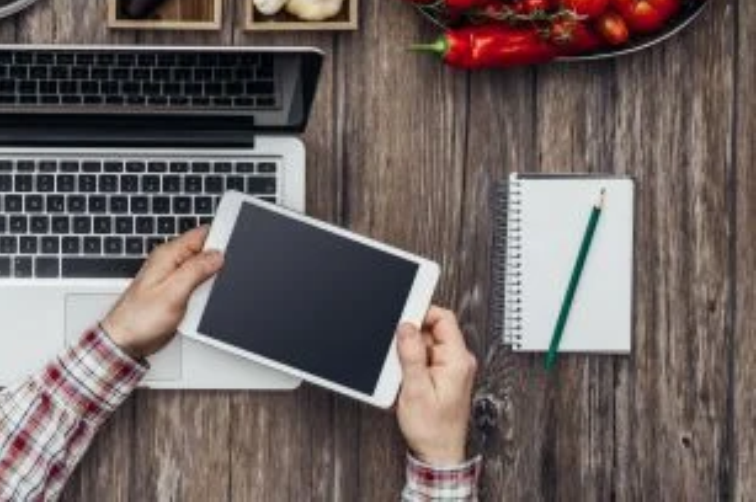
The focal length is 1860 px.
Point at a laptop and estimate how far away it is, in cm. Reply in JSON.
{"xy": [97, 188], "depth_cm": 163.7}
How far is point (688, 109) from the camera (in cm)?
169.3
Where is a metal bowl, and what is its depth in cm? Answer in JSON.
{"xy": [634, 43], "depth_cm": 165.0}
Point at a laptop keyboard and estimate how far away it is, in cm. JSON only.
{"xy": [94, 210], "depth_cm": 164.0}
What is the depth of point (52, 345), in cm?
165.4
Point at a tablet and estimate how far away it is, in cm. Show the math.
Pixel: (309, 298)
Edges: (205, 247), (419, 323)
Apparent size = √((419 − 205)² + (323 − 247)²) = 227 px
Actual size ≈ 19.9 cm
Distance from the camera = focal length × actual size / apparent size = 1860 × 19.9 / 227 = 163.1 cm
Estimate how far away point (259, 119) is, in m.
1.618
